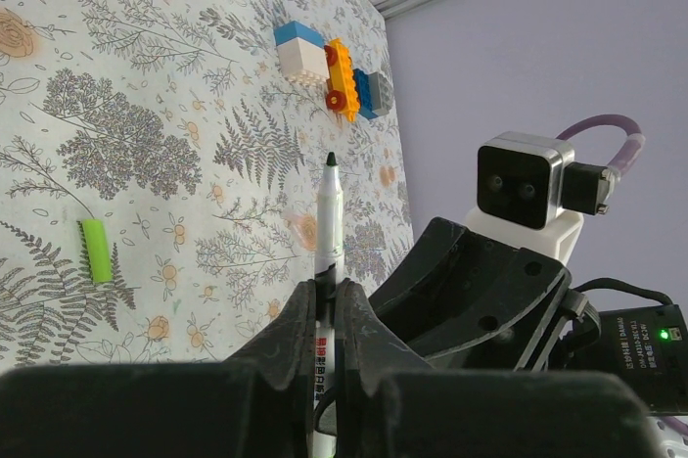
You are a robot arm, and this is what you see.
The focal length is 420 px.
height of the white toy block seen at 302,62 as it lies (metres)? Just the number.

0.032

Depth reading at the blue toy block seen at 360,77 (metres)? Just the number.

0.676

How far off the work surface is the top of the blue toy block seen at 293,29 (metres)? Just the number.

0.032

